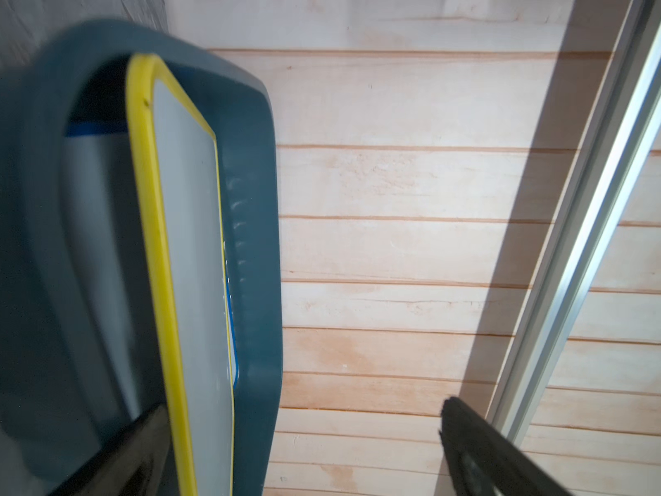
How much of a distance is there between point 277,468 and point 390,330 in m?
0.299

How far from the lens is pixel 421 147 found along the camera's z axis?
0.886ft

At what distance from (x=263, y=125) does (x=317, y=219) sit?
0.102 m

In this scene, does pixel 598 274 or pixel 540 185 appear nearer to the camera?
pixel 540 185

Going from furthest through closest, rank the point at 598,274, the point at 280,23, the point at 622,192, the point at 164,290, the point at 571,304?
the point at 598,274 → the point at 571,304 → the point at 622,192 → the point at 280,23 → the point at 164,290

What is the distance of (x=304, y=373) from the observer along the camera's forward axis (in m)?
0.376

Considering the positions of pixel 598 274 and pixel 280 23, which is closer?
pixel 280 23

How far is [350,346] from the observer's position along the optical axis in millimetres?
361

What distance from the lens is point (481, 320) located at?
347 millimetres

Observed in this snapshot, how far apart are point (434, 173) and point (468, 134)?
1.61 inches

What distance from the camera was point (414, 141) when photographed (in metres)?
0.268

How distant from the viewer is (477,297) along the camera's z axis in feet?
1.098

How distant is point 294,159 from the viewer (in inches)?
10.59

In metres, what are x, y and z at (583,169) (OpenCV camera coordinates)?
(0.225, -0.066, 0.273)

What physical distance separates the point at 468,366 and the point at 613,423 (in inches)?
8.51

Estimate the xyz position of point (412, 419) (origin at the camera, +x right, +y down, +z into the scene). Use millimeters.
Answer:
(114, 228, 402)

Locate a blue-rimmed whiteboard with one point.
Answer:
[104,241]

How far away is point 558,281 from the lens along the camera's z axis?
30.1 centimetres
